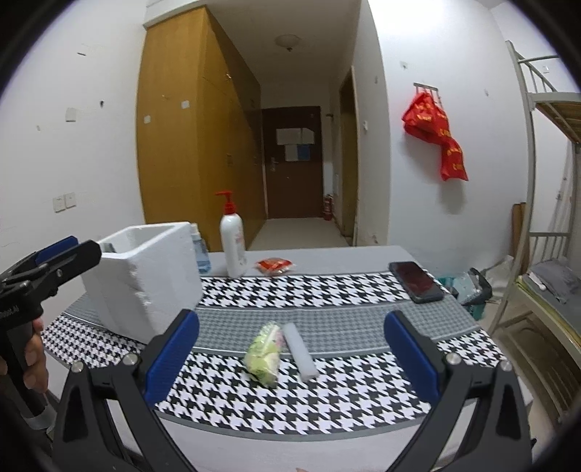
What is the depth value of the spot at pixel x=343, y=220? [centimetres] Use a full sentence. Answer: The distance from the camera to the spot at pixel x=343, y=220 is 297.6 centimeters.
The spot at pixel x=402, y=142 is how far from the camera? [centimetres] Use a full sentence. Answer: Relative to the camera, the spot at pixel x=402, y=142 sits at a depth of 116.4 centimeters.
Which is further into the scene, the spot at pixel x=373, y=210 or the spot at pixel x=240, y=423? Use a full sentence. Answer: Of the spot at pixel x=373, y=210 and the spot at pixel x=240, y=423, the more remote from the camera is the spot at pixel x=373, y=210.
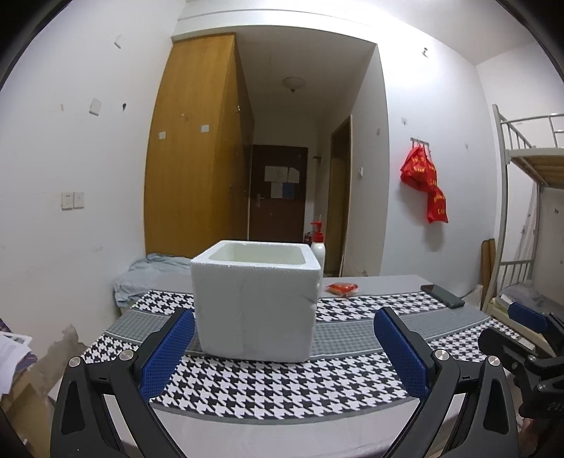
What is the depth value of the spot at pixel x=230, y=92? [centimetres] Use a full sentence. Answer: The distance from the camera to the spot at pixel x=230, y=92 is 152.8 centimeters.
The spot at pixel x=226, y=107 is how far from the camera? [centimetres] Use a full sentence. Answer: Relative to the camera, the spot at pixel x=226, y=107 sits at a depth of 151.1 centimeters.
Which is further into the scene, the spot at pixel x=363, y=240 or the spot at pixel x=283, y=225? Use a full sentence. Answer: Of the spot at pixel x=363, y=240 and the spot at pixel x=283, y=225, the more remote from the camera is the spot at pixel x=283, y=225.
